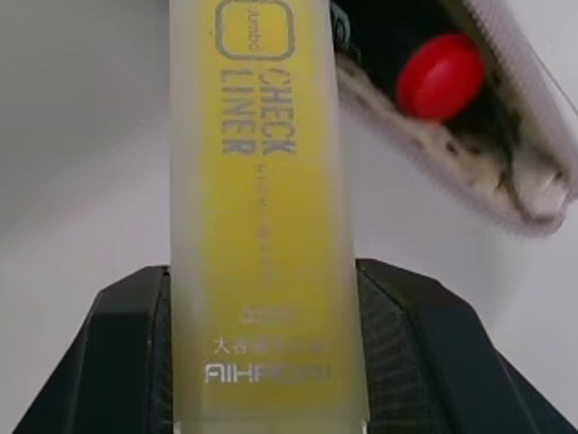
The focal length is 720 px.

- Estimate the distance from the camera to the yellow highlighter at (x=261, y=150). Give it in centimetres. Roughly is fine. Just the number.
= 10
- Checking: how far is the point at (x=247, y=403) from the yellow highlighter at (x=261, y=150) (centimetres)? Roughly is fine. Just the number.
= 3
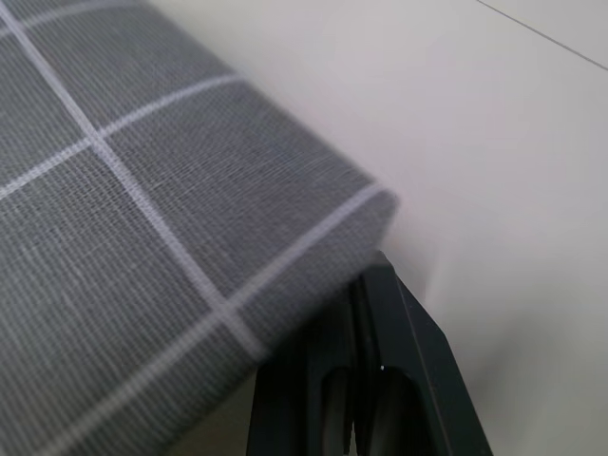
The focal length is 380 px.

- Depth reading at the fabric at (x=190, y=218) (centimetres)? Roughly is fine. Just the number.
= 6
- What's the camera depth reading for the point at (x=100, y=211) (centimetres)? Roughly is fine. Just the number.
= 6
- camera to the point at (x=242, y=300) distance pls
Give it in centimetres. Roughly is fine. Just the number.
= 6
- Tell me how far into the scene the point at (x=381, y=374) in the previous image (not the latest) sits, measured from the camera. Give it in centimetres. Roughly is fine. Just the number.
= 8
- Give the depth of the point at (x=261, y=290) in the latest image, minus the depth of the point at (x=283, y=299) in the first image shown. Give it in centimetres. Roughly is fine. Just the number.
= -3
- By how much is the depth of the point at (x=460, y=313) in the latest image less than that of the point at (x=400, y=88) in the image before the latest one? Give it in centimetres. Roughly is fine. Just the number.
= 5
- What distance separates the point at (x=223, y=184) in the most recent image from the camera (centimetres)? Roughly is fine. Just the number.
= 7
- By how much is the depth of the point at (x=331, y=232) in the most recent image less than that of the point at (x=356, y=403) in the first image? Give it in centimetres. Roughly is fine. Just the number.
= 2
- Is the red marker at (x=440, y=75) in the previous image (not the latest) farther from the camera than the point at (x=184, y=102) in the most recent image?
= yes
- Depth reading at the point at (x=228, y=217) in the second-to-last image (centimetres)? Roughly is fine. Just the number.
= 9
